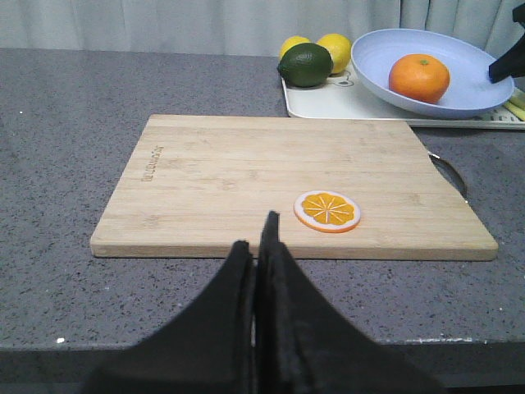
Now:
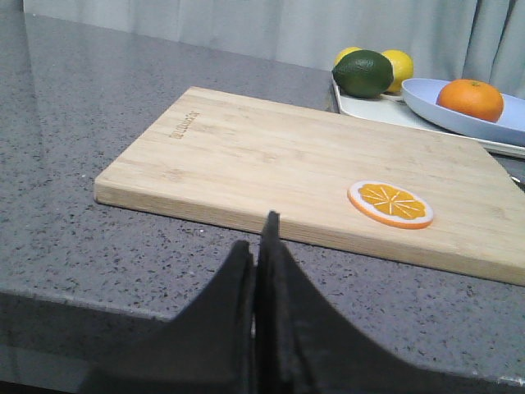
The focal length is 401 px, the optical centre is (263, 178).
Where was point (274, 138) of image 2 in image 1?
[230, 160]
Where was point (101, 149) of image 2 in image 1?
[86, 202]
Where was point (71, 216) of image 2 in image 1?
[78, 274]
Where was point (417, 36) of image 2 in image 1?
[352, 12]
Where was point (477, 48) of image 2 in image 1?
[409, 15]
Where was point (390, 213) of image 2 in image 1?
[326, 221]
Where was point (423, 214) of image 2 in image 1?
[352, 217]
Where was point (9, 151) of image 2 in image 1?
[11, 221]
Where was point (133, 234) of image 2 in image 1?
[129, 280]
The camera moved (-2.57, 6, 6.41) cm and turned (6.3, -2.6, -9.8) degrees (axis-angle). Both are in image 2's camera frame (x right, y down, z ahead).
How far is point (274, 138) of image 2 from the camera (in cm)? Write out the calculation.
In image 1: (230, 160)
Lens distortion: small
With the camera's turn undone = (230, 160) rotated by (-6.3, 2.6, 9.8) degrees = (248, 200)
Disparity in y = 200 − 138 = 62 px
Pixels from centre = 200 − 178 = 22 px
Depth = (focal length × move down − pixels from centre × move ahead) ÷ disparity = (401 × 6 − 22 × 6.41) ÷ 62 = (2406 − 141.02) ÷ 62 = 2264.98 ÷ 62 = 36.5 cm
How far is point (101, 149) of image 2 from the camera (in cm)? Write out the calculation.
In image 1: (86, 202)
Lens distortion: small
With the camera's turn undone = (86, 202) rotated by (-6.3, 2.6, 9.8) degrees = (101, 217)
Disparity in y = 217 − 149 = 68 px
Pixels from centre = 217 − 178 = 39 px
Depth = (focal length × move down − pixels from centre × move ahead) ÷ disparity = (401 × 6 − 39 × 6.41) ÷ 68 = (2406 − 249.99) ÷ 68 = 2156.01 ÷ 68 = 31.7 cm
